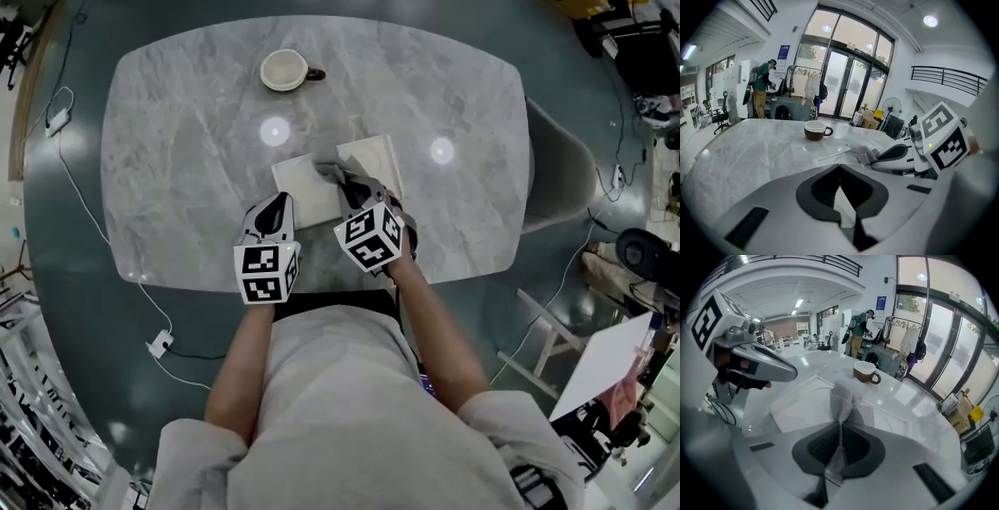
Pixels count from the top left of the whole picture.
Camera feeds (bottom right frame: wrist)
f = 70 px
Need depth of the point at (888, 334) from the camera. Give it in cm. 173.0 cm.
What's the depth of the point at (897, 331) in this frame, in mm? 1555 mm.
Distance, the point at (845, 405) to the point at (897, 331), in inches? 103.3 in.
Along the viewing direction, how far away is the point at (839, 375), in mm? 355 mm.
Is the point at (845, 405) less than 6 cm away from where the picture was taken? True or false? False.
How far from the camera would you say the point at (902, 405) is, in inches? 9.4 in.
